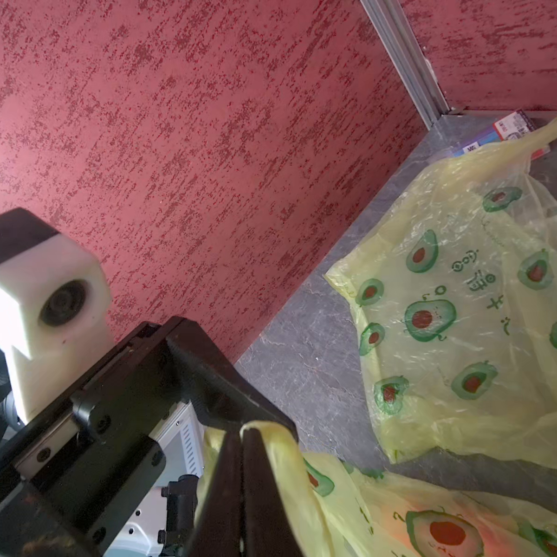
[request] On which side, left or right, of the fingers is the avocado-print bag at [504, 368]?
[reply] Right.
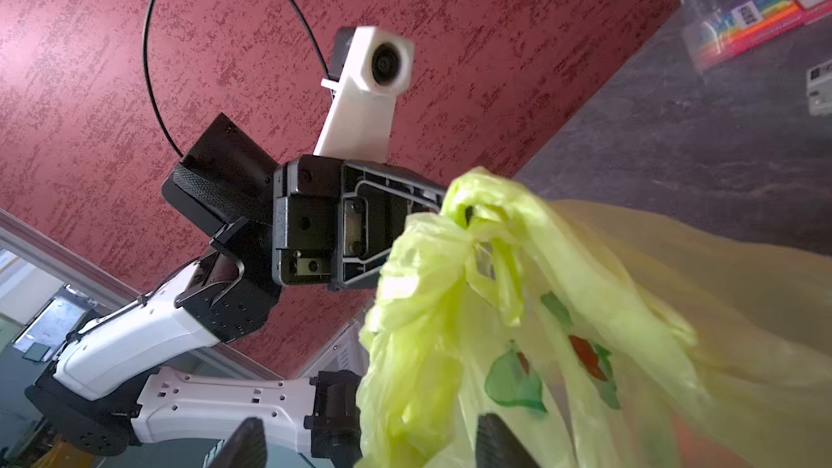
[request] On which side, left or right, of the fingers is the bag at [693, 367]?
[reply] Right.
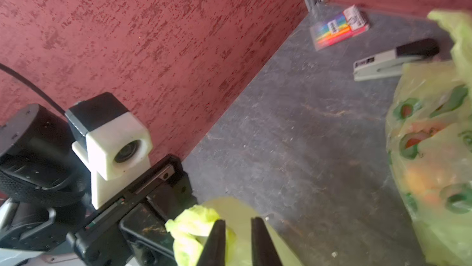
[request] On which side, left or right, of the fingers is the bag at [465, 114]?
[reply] Right.
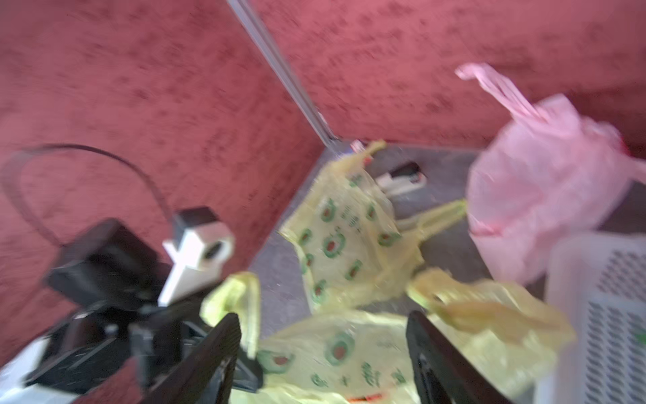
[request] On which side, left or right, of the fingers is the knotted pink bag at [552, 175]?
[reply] Right.
